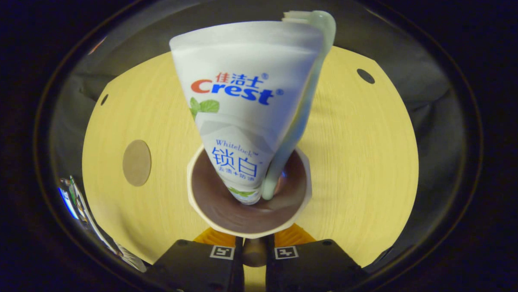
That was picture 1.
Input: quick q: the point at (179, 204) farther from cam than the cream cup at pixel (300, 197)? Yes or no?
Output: yes
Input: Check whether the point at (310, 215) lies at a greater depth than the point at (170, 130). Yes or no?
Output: no
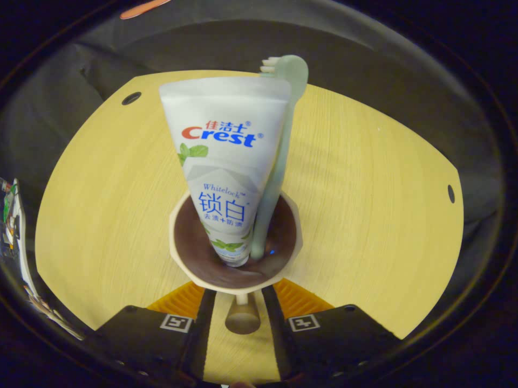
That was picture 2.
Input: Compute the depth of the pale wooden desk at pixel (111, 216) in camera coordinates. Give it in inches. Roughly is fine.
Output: approximately 8 inches
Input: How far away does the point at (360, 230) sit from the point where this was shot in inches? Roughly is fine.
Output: approximately 9 inches
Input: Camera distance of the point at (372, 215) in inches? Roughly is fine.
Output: approximately 9 inches
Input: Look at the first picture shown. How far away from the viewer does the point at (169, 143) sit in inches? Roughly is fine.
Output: approximately 7 inches
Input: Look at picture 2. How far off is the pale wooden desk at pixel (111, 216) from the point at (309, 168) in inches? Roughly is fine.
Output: approximately 13 inches
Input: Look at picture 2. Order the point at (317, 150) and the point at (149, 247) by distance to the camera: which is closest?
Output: the point at (149, 247)
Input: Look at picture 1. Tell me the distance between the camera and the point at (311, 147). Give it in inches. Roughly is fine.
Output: approximately 7 inches
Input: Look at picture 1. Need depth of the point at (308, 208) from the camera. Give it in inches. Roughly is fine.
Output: approximately 7 inches
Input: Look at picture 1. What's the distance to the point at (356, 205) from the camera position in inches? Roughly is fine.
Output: approximately 6 inches
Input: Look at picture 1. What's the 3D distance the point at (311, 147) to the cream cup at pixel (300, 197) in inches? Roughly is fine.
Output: approximately 5 inches
